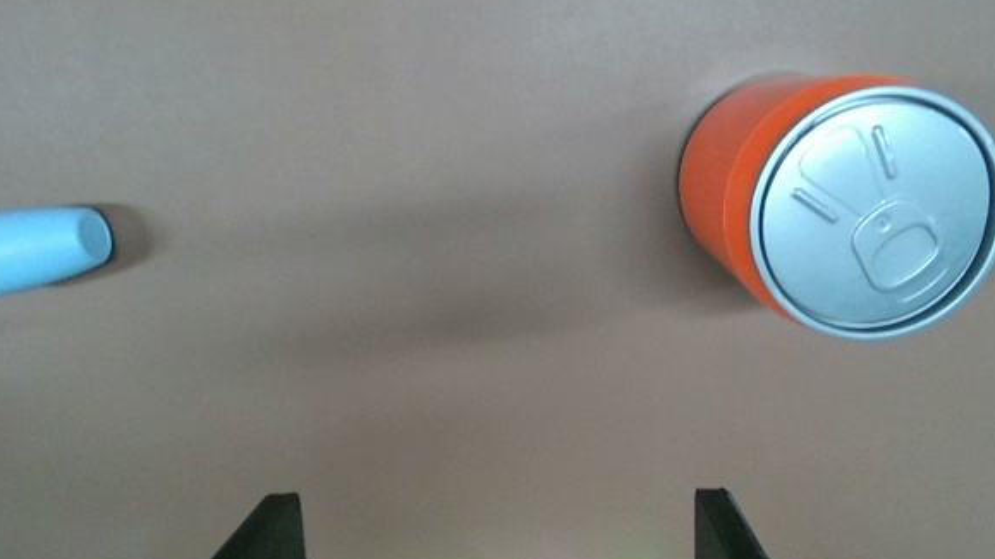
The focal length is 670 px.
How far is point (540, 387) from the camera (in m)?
0.673
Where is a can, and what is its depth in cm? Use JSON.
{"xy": [851, 195], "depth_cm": 41.9}
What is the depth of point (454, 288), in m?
0.649
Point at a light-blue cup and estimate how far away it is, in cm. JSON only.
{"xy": [45, 245], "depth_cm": 57.7}
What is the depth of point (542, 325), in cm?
65.7
